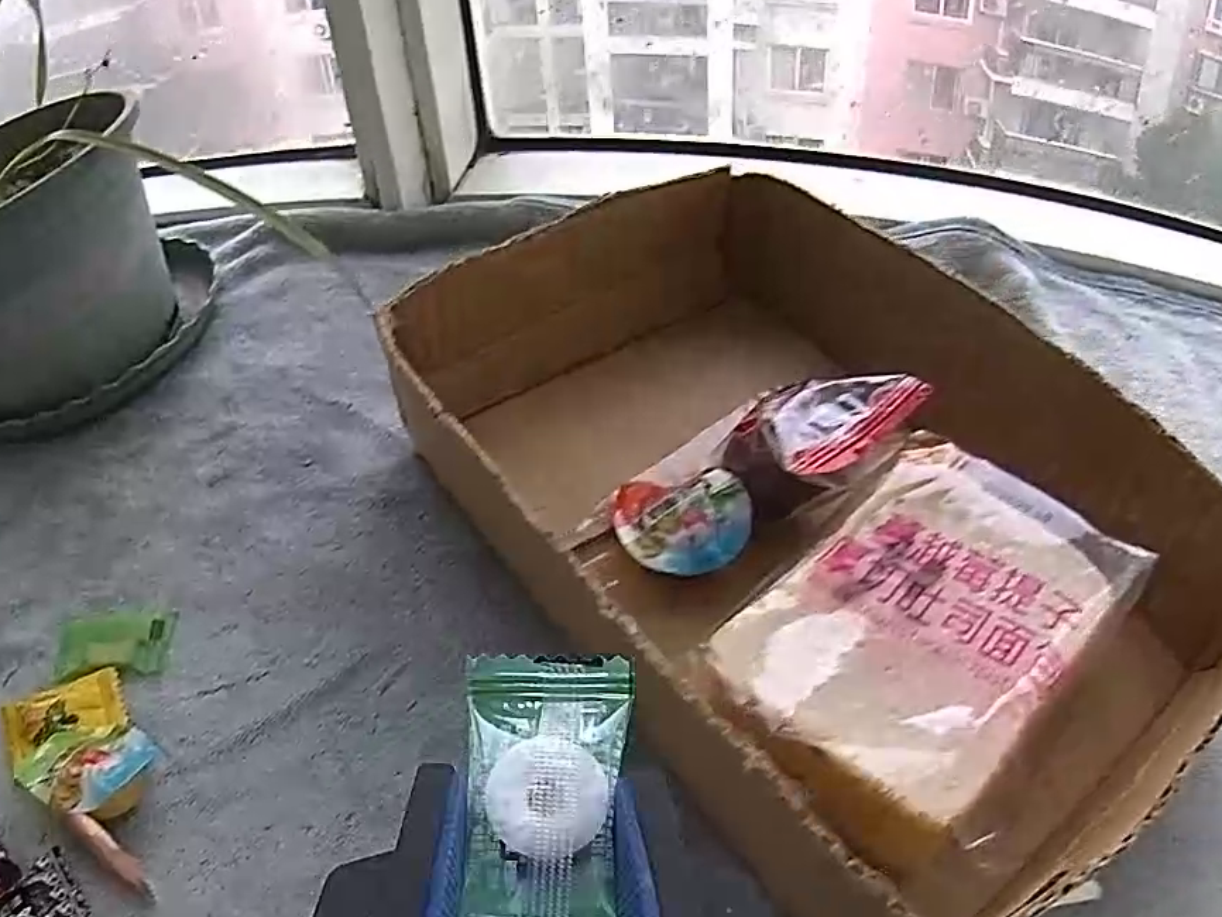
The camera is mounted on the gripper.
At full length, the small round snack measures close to 4.2 centimeters.
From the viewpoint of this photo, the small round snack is 25.6 centimeters away.
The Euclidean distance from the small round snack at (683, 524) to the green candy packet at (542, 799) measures 14.7 centimeters.
